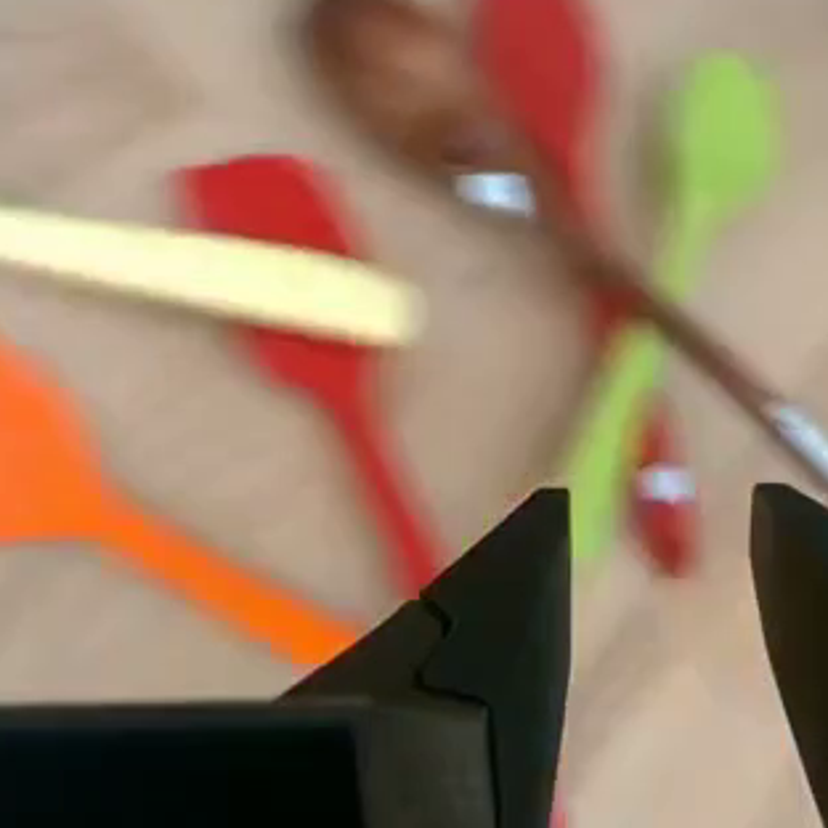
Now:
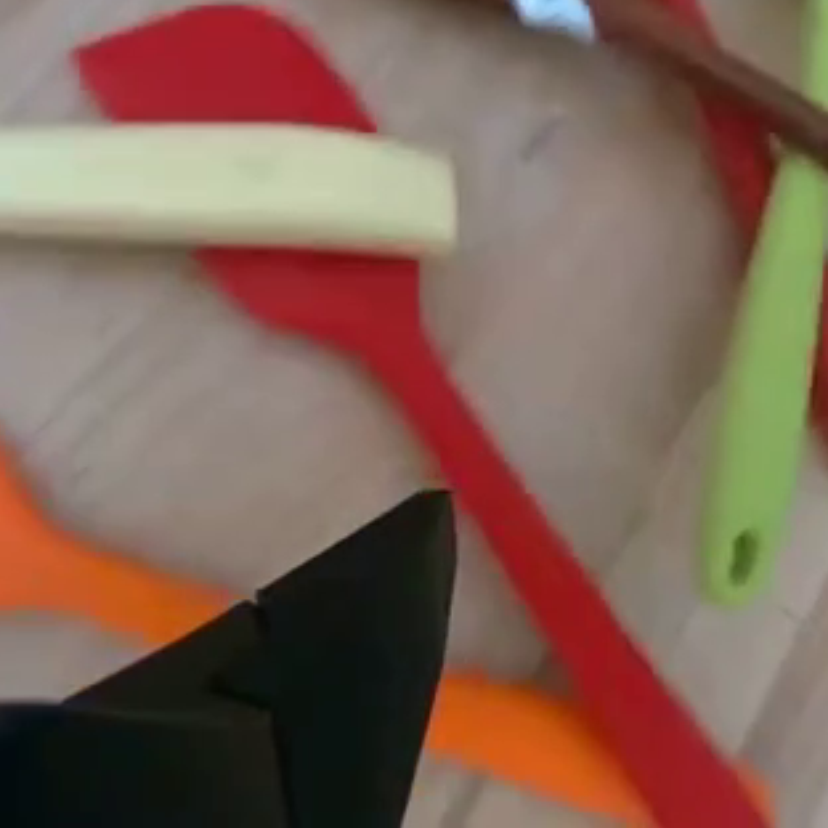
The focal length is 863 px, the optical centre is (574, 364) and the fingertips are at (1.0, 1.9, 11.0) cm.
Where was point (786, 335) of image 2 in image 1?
[612, 443]
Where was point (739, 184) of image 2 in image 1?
[601, 333]
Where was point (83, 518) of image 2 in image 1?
[129, 482]
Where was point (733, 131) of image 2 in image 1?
[606, 300]
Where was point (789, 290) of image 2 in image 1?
[620, 413]
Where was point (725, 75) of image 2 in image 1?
[609, 267]
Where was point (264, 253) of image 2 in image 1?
[276, 334]
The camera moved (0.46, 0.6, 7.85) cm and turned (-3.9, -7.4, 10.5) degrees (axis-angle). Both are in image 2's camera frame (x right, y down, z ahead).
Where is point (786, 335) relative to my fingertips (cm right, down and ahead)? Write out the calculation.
Same point in image 1: (612, 443)
Lens distortion: small
With the camera's turn undone = (612, 443) rotated by (3.9, 7.4, -10.5) degrees = (733, 366)
Disparity in x = 733 - 786 = -53 px
Pixels from centre = 733 - 574 = 159 px
Depth = (focal length * move right - pixels from centre * move ahead) / disparity = (863 * 0.46 - 159 * 7.85) / (-53) = (396.98 - 1248.15) / (-53) = -851.17 / (-53) = 16.1 cm
Right of the camera = (x - centre x) * depth / focal length = (786 - 574) * 16.1 / 863 = 4.0 cm
Down from the camera = (y - centre y) * depth / focal length = (335 - 364) * 16.1 / 863 = -0.5 cm
Offset = (right, down, depth) - fingertips = (4.0, -0.5, 16.1) - (1.0, 1.9, 11.0) = (3.0, -2.4, 5.1) cm
Between the fingers? no
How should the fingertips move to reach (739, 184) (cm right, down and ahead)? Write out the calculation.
Same point in image 1: (601, 333)
Lens distortion: small
With the camera's turn undone = (601, 333) rotated by (3.9, 7.4, -10.5) degrees = (702, 259)
Disparity in y = 259 - 184 = 75 px
Pixels from centre = 259 - 364 = -105 px
Depth = (focal length * move down - pixels from centre * move ahead) / disparity = (863 * 0.6 - (-105) * 7.85) / 75 = (517.8 - (-824.25)) / 75 = 1342.05 / 75 = 17.9 cm
Right of the camera = (x - centre x) * depth / focal length = (739 - 574) * 17.9 / 863 = 3.4 cm
Down from the camera = (y - centre y) * depth / focal length = (184 - 364) * 17.9 / 863 = -3.7 cm
Offset = (right, down, depth) - fingertips = (3.4, -3.7, 17.9) - (1.0, 1.9, 11.0) = (2.4, -5.6, 6.9) cm
Between the fingers? no
